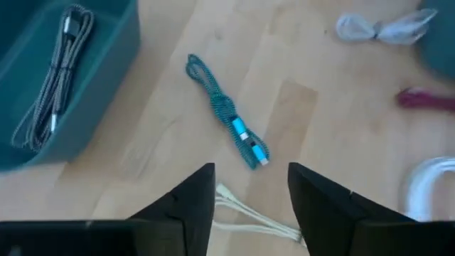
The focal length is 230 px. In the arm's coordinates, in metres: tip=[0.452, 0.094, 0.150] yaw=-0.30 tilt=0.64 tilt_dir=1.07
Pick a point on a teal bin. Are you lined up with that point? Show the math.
Teal bin: at (29, 16)
Going straight down, the gripper lands at: (218, 184)
Gap right in the picture ≈ -0.215 m
Gap up in the picture ≈ 0.177 m
Picture right, in the arm's axes = (cos(yaw), sin(yaw)) = (cos(-0.30), sin(-0.30)) = (0.955, -0.296)
Picture up, in the arm's axes = (-sin(yaw), cos(yaw)) = (0.296, 0.955)
Move = gap right × picture right + gap up × picture up = -0.215 × (0.955, -0.296) + 0.177 × (0.296, 0.955) = (-0.153, 0.233) m
Goal = tip + move = (0.452, 0.094) + (-0.153, 0.233) = (0.299, 0.327) m
Length of the move = √((-0.153)² + 0.233²) = 0.279 m
Lined up (within 0.02 m)? 0.279 ≥ 0.02, so no
